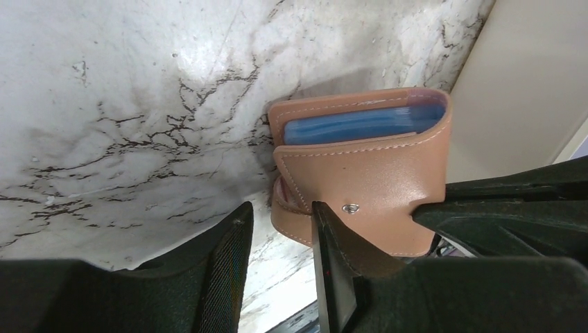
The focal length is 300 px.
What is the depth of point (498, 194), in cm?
14.0
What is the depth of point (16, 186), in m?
0.086
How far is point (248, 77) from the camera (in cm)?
11.4
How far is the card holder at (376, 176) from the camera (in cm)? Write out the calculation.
Real span ≈ 7.4 cm
Opposite edges: (280, 172), (445, 172)
Apparent span = 445 − 280 = 165 px
Distance = focal length × real span / apparent span = 300 × 7.4 / 165 = 13.5 cm
